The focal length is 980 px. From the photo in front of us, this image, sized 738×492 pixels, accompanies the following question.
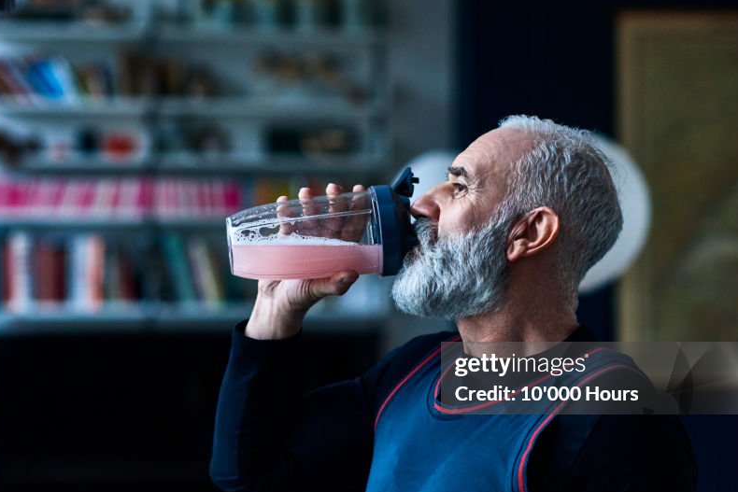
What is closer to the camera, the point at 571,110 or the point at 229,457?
the point at 229,457

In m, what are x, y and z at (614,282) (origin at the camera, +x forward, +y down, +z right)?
(4.45, 0.16, 1.10)

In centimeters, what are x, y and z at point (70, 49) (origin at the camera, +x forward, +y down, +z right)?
(469, -94, -142)

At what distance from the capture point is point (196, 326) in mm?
4565

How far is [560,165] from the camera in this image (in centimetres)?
115

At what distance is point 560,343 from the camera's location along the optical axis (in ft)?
3.78

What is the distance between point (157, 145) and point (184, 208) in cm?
32

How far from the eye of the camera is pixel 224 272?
14.9 ft

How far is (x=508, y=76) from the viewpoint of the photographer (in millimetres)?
4474

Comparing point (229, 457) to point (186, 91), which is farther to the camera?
point (186, 91)

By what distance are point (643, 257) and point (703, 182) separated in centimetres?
45

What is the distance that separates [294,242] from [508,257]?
0.85 ft

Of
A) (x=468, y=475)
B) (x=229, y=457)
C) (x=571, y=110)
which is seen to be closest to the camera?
(x=468, y=475)

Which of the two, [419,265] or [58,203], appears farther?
[58,203]

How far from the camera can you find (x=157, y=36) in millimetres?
4585

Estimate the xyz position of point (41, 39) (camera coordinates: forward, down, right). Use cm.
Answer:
(461, -97, -154)

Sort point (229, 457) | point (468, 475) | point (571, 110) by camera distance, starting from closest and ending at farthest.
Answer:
point (468, 475)
point (229, 457)
point (571, 110)

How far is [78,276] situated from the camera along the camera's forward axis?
4.43 metres

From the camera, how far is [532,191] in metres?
1.15

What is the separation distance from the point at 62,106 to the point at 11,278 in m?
0.81

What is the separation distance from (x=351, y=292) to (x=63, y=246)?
1.34 meters

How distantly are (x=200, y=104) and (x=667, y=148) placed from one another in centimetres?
215

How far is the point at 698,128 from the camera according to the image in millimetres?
4554
